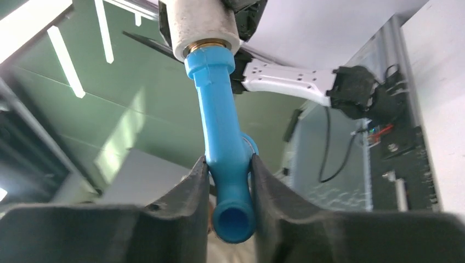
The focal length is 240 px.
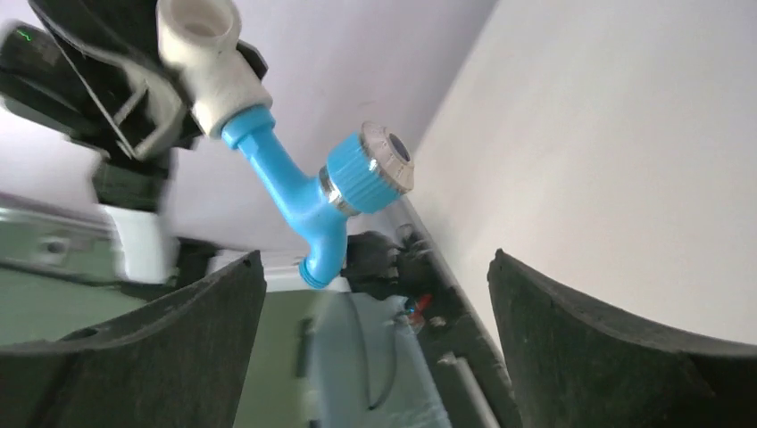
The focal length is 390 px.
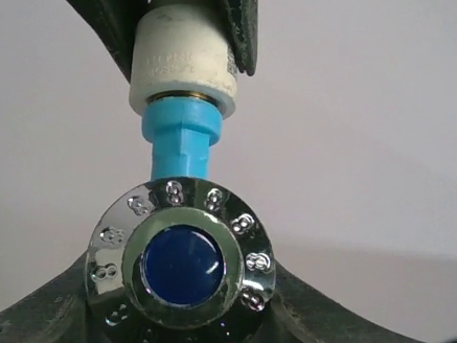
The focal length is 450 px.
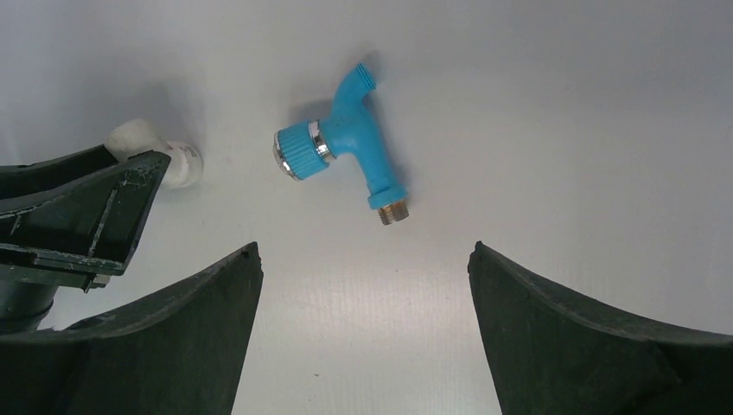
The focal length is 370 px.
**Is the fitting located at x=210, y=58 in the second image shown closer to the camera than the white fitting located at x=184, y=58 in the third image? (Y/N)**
N

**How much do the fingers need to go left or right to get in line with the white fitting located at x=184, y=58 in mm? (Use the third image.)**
2 millimeters to the right

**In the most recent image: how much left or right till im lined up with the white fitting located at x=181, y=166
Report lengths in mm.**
145 millimeters to the left

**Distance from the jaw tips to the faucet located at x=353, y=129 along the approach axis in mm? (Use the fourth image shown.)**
118 millimeters

